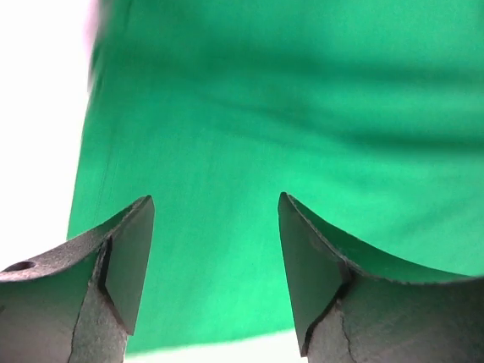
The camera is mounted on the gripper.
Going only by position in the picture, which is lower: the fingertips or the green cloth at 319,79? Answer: the fingertips
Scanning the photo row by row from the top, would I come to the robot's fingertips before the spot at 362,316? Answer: yes
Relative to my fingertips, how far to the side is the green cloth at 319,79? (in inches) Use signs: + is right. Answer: +2.4
